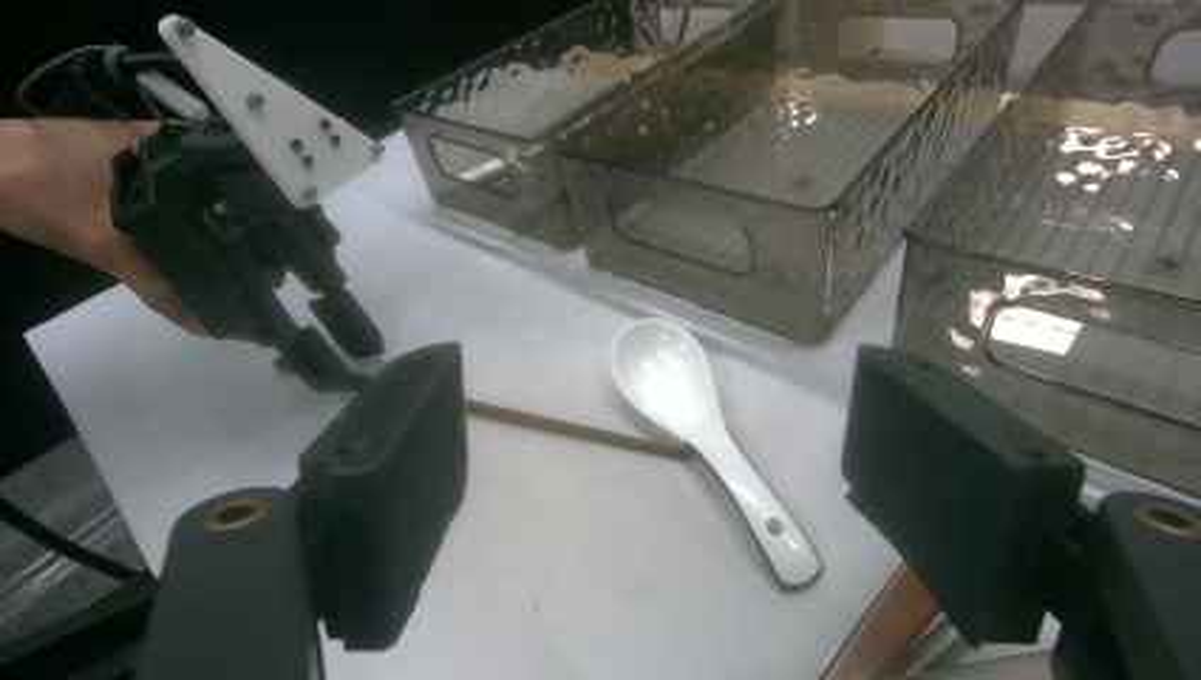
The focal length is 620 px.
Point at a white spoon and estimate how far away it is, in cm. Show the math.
Pixel: (661, 366)
Edges: (626, 327), (816, 556)
Apparent size = sqrt((816 - 626)^2 + (556 - 327)^2) = 298 px
True size ≈ 12.8 cm
Distance from the camera = focal length * true size / apparent size = 620 * 12.8 / 298 = 26.6 cm
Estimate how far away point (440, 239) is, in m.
0.430
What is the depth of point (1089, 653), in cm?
6.2
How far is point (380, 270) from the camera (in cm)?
41.7
